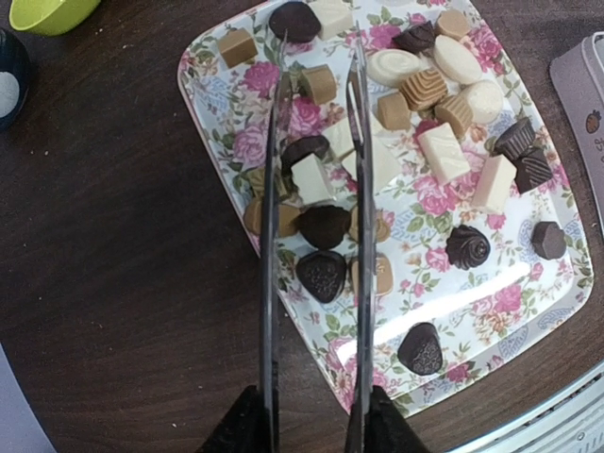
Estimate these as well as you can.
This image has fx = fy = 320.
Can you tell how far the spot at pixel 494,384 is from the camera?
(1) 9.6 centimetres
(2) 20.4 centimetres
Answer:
2
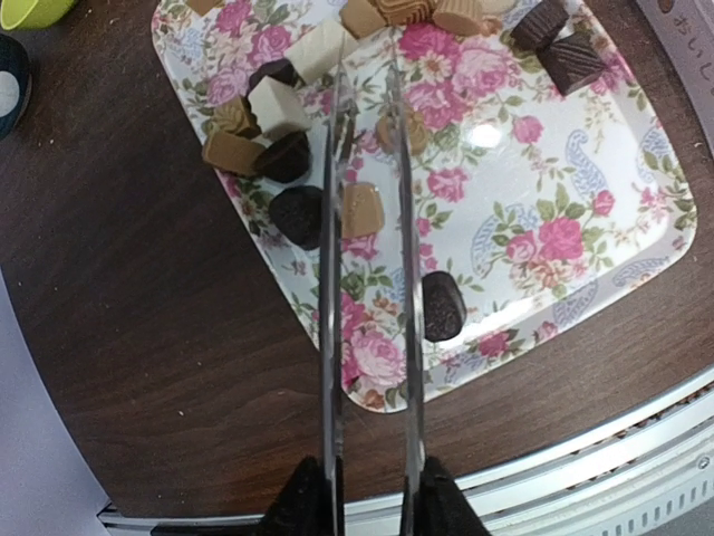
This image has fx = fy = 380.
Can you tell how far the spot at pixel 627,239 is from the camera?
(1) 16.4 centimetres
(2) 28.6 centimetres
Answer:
1
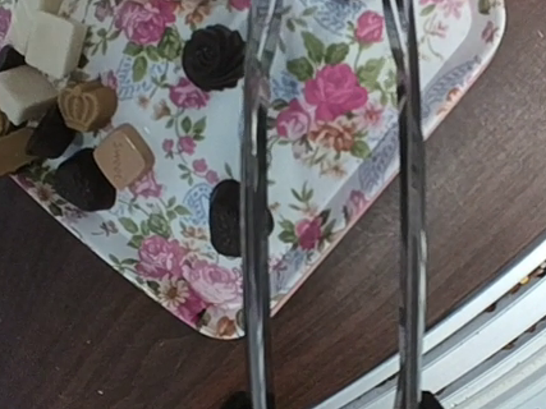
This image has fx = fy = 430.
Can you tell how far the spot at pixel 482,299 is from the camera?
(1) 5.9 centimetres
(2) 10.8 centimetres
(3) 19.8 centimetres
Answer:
3
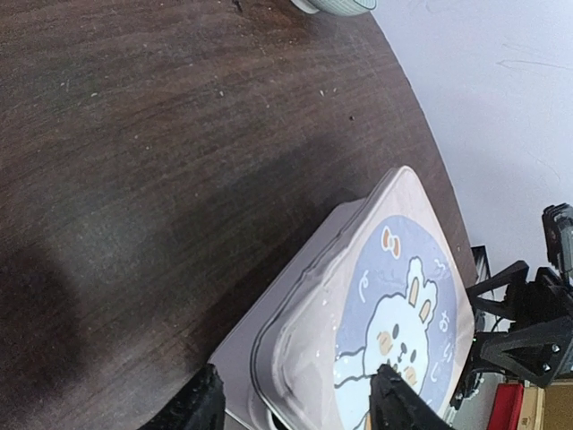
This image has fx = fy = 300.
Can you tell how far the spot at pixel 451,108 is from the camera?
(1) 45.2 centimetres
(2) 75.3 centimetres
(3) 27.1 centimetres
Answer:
1
